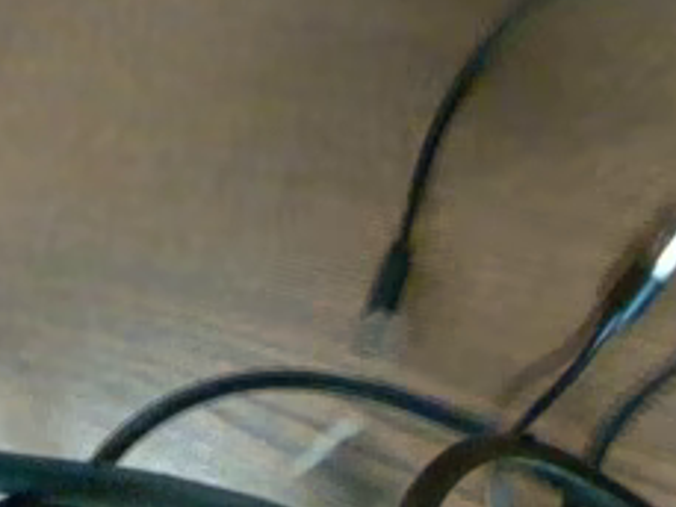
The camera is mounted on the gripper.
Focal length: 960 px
[request] Looking at this photo, what's the depth of point <402, 175>? Report lengths in centimeters.
[reply] Approx. 29.0cm
[request] In this picture, how far from the camera is point <261, 366>? Report lengths in centimeters.
[reply] Approx. 31.0cm
[request] quick check: point <373, 499> or point <119, 113> closer to cam?
[reply] Point <373, 499>
[request] how far point <402, 175> from point <261, 366>
Report lengths in centimeters.
[reply] Approx. 7.7cm
[request] Tell me by how much point <202, 137> is farther from the camera than point <456, 502>. Report lengths in centimeters.
[reply] Approx. 7.0cm
[request] Is distance camera to point <656, 240> smaller than 40cm? Write 1 for yes and 0 for no.
[reply] 1
